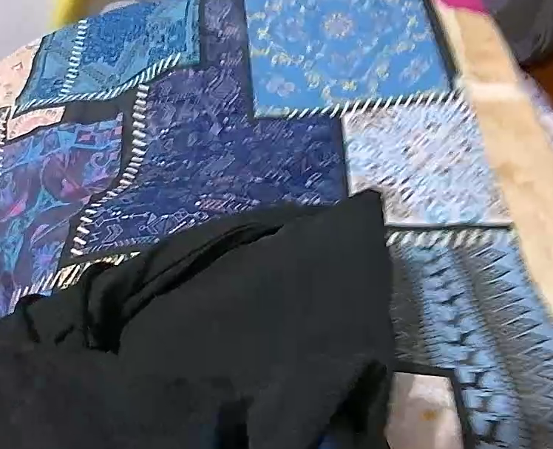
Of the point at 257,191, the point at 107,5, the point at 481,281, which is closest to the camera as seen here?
the point at 481,281

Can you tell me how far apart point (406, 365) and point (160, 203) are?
0.689 ft

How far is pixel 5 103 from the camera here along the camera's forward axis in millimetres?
493

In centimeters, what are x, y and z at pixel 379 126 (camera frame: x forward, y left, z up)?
(39.3, -9.1, 8.8)

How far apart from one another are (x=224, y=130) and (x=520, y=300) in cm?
29.8

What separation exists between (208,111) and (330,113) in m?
0.12

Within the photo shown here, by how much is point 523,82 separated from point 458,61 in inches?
3.44

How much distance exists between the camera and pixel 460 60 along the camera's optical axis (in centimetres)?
41.3

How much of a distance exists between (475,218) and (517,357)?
13.2 cm

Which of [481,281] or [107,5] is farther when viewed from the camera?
[107,5]

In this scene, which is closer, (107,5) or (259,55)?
(259,55)

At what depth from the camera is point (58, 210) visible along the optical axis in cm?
36.3

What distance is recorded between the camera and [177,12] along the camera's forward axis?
1.549 feet

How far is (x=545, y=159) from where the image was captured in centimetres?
36.3

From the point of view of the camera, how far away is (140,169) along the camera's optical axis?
0.42m

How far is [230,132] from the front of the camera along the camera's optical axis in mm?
427

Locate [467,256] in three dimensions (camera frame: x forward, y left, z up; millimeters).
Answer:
(294, -131, -19)

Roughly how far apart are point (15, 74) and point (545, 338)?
645 millimetres

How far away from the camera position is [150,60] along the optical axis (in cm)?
46.8

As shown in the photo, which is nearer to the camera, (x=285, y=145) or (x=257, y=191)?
(x=257, y=191)

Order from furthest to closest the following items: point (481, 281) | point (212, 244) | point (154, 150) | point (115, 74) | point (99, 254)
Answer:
point (115, 74) → point (154, 150) → point (99, 254) → point (481, 281) → point (212, 244)

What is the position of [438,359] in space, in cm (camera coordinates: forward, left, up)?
(21.0, -8.2, -6.5)

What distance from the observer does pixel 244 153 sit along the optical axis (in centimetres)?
39.0
